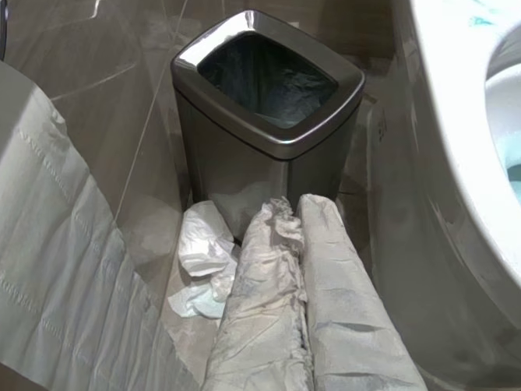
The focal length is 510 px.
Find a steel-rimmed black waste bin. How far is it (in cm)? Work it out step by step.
Pixel: (269, 90)
Endpoints: (256, 11), (290, 200)
Span in pixels = sqrt((290 - 256)^2 + (200 - 11)^2) = 192 px
Actual span ≈ 27.1 cm
Depth = focal length * actual span / span in pixels = 510 * 27.1 / 192 = 72.0 cm
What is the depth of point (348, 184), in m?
0.955
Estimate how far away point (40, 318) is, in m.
0.216
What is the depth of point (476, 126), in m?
0.442
